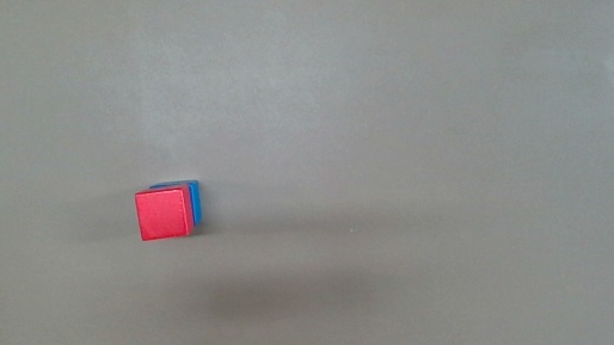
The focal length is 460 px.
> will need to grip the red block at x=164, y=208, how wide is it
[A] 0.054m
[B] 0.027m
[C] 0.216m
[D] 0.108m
A
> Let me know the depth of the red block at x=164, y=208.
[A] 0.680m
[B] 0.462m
B
